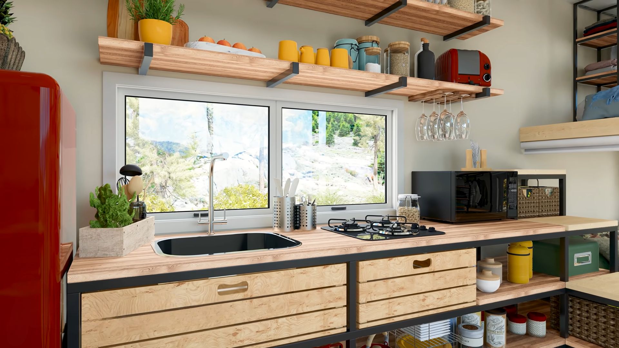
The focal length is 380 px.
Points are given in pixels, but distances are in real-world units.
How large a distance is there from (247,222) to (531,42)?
293 centimetres

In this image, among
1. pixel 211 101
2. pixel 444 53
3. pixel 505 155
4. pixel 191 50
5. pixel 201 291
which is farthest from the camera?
pixel 505 155

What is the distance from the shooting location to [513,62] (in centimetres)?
323

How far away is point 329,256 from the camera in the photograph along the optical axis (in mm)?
1667

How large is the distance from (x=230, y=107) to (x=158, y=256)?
1061mm

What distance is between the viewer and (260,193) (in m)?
2.35

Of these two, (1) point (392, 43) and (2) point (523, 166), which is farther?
(2) point (523, 166)

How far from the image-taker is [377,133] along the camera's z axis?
2729 mm

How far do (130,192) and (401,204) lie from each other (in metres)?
1.56

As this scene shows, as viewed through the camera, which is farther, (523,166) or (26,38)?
(523,166)

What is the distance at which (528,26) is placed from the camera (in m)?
3.32

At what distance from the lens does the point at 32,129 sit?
1.12m

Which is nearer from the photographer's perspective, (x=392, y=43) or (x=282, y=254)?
(x=282, y=254)

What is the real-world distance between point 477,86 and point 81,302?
8.22ft

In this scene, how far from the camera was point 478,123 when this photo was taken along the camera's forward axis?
303 cm

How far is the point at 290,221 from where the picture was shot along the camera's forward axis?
6.88ft

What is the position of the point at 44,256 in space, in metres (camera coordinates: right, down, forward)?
(-0.79, 0.24, 1.13)

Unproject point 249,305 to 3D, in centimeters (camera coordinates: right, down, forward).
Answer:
(-24, 52, 151)

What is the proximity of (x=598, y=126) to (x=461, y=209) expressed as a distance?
1331 mm

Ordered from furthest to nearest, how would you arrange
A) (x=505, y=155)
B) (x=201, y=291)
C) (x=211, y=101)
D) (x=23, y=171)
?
(x=505, y=155) → (x=211, y=101) → (x=201, y=291) → (x=23, y=171)

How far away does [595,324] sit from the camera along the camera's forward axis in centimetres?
229

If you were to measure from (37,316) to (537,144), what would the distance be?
11.2ft

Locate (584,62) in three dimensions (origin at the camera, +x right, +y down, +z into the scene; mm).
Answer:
(2692, -1092, 3727)
